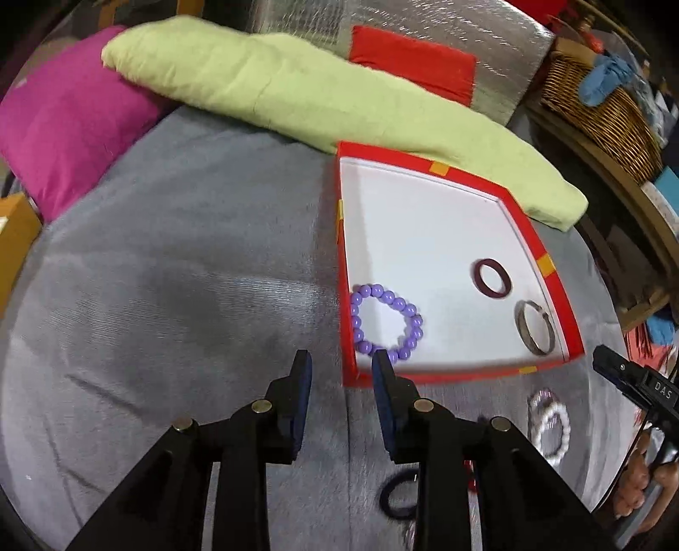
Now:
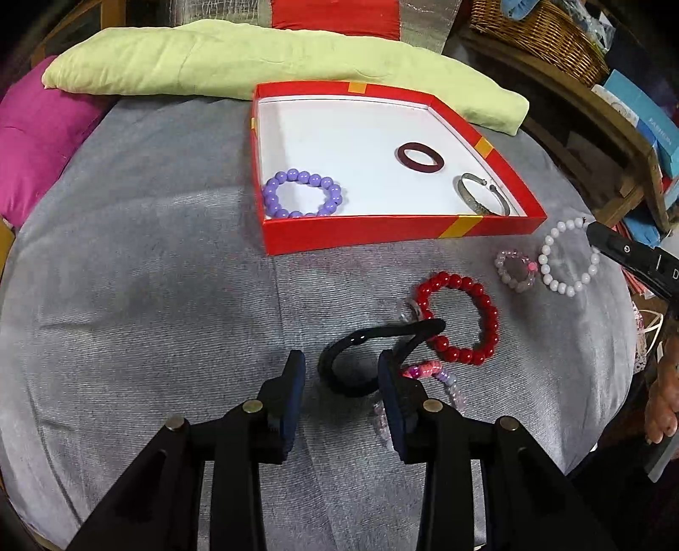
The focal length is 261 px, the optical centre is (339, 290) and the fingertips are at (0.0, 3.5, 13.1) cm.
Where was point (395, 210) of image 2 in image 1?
[463, 346]
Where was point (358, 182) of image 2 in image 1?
[436, 307]
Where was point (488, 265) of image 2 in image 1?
[524, 405]
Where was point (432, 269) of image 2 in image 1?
[480, 411]
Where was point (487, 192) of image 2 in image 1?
[540, 321]
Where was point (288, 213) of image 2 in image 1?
[370, 345]
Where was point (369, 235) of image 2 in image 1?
[440, 381]
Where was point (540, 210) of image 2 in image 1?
[579, 344]
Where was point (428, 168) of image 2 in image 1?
[497, 293]
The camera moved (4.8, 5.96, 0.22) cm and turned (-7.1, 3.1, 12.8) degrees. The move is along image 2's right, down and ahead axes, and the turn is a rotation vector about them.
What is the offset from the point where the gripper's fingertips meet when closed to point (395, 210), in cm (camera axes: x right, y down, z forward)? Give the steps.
In image 1: (463, 346)
Lens distortion: too large to triangulate
Depth ~ 18.4 cm
Right of the camera ~ 4.2 cm
Down from the camera ~ -6.0 cm
From the fingertips = (right, down, depth) - fingertips = (4.2, -6.0, 18.4) - (0.0, 3.5, 13.1) = (4.2, -9.5, 5.3) cm
If I closed now, would that point be between the fingertips? no
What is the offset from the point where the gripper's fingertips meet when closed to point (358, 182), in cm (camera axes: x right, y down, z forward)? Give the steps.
In image 1: (436, 307)
Lens distortion: too large to triangulate
Depth ~ 19.2 cm
Right of the camera ~ 1.5 cm
Down from the camera ~ -8.5 cm
From the fingertips = (right, down, depth) - fingertips = (1.5, -8.5, 19.2) - (0.0, 3.5, 13.1) = (1.5, -12.0, 6.1) cm
If I closed now, would that point be between the fingertips? no
